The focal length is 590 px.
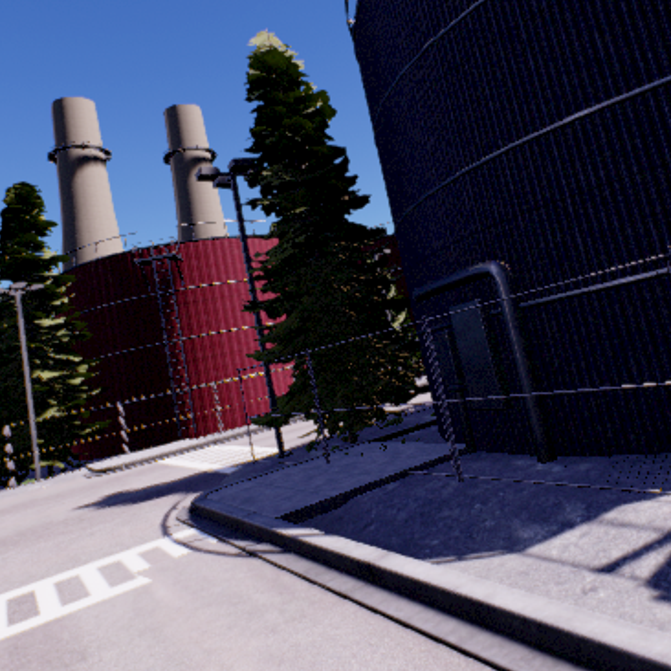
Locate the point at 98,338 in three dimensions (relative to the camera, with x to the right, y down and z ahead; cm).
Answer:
(-1470, -14, 3920)

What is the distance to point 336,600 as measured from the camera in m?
7.63

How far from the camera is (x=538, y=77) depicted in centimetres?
1028

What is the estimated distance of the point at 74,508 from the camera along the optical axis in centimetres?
2089

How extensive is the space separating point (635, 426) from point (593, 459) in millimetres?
984

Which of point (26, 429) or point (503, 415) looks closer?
point (503, 415)

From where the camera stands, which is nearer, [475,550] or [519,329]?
[475,550]

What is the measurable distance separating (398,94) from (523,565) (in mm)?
10954

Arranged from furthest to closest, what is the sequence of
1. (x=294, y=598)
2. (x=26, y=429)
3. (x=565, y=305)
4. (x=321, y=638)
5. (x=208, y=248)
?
(x=208, y=248), (x=26, y=429), (x=565, y=305), (x=294, y=598), (x=321, y=638)

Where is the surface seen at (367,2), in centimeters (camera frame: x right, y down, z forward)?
(85, -895, 1469)

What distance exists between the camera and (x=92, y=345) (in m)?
39.5

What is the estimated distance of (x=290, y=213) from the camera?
63.0 feet

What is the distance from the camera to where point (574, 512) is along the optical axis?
8.26 m

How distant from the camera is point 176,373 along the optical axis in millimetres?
38027

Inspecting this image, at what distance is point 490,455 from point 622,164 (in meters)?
6.68

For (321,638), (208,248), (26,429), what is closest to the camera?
(321,638)

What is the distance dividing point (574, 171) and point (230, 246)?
3170 cm

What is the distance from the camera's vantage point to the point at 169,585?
32.7 feet

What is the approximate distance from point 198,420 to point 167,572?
2785 cm

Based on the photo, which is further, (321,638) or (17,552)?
(17,552)

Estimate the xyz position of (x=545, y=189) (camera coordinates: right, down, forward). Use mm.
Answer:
(4006, -2783, 10536)

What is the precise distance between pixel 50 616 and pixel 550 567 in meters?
7.42

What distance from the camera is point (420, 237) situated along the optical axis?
568 inches
